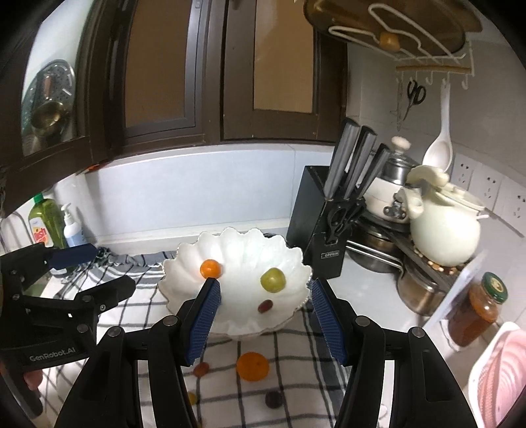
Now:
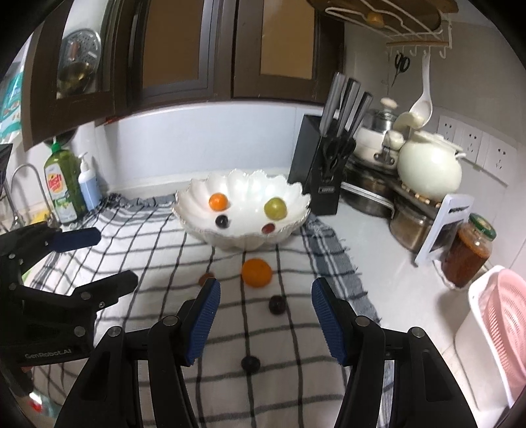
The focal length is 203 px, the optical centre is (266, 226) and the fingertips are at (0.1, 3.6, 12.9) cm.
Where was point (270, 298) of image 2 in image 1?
[267, 392]
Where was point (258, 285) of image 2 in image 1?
[254, 379]
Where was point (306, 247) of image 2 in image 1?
[306, 325]
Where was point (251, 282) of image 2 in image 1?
[247, 377]
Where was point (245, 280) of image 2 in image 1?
[240, 374]
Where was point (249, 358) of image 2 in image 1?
out of view
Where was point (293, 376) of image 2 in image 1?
out of view
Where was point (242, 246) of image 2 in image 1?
[236, 334]
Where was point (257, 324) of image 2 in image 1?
[254, 417]
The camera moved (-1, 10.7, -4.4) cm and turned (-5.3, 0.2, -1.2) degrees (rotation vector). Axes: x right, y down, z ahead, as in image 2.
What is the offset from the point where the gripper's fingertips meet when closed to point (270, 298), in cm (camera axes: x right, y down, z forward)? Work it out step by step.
In image 1: (267, 392)
Lens distortion: too large to triangulate
Depth ≈ 26.7 cm
Right of the camera ≈ 0.6 cm
Down from the camera ≈ 9.9 cm
Offset = (right, down, depth) - fingertips = (0.6, 9.9, 26.7) - (0.1, 3.6, 12.9) = (0.5, 6.3, 13.8) cm
Would the fingertips close on that exact spot? no
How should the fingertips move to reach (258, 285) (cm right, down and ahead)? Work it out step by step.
In image 1: (254, 379)
Lens distortion: too large to triangulate
Depth ≈ 28.8 cm
Right of the camera = (x - centre x) · depth / focal length = (258 - 266) · 28.8 / 203 = -1.1 cm
Down from the camera = (y - centre y) · depth / focal length = (285 - 226) · 28.8 / 203 = 8.4 cm
Offset = (right, down, depth) - fingertips = (-1.1, 8.4, 28.8) - (0.1, 3.6, 12.9) = (-1.2, 4.8, 15.9) cm
Would the fingertips close on that exact spot? no
